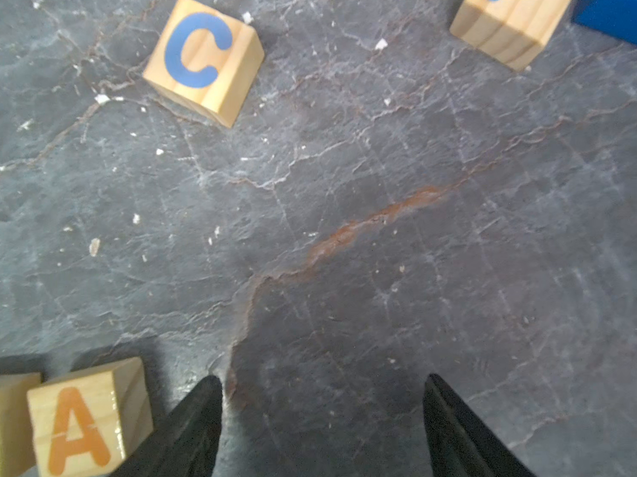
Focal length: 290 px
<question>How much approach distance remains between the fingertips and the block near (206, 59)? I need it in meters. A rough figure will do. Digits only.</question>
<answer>0.05</answer>
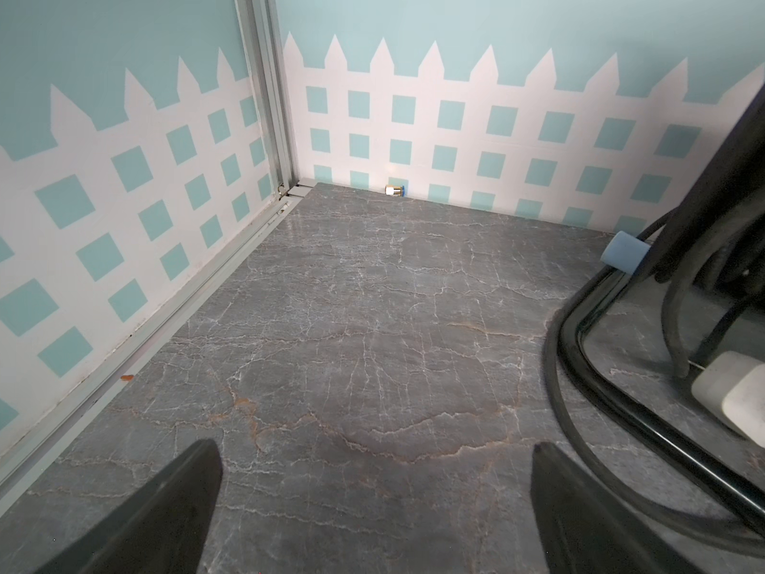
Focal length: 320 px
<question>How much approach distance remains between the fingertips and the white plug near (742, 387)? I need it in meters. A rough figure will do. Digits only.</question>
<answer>0.08</answer>
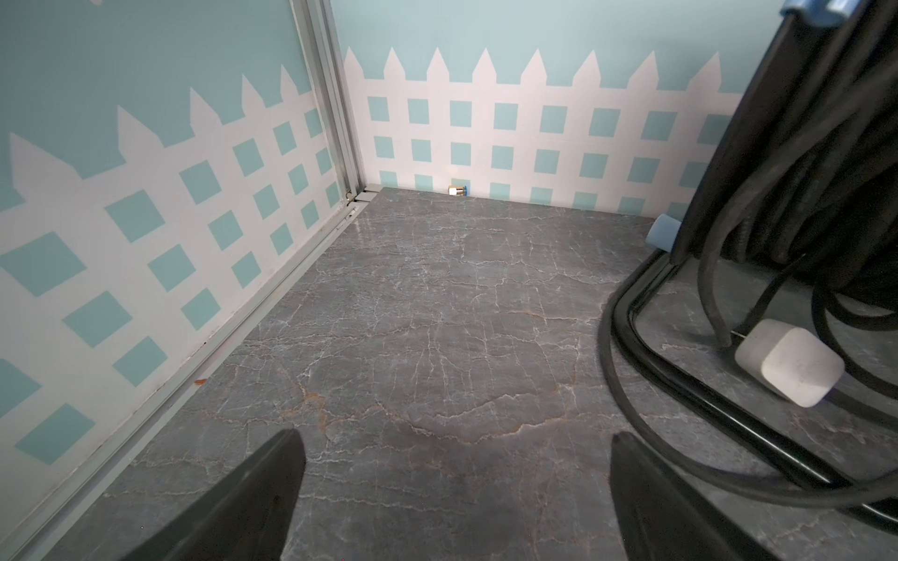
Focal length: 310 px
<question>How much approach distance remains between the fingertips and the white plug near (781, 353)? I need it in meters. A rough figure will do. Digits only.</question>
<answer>0.09</answer>
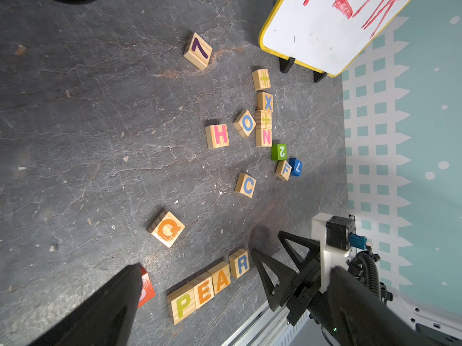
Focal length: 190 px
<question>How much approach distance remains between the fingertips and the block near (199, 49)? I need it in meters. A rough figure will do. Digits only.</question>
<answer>0.23</answer>
